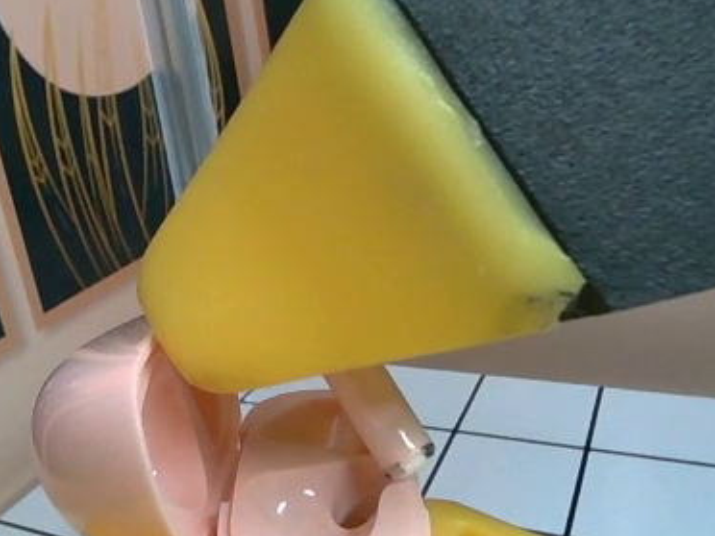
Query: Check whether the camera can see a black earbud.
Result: no
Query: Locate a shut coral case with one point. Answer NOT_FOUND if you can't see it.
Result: NOT_FOUND
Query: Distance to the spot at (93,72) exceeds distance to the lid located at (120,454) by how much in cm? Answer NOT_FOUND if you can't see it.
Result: approximately 62 cm
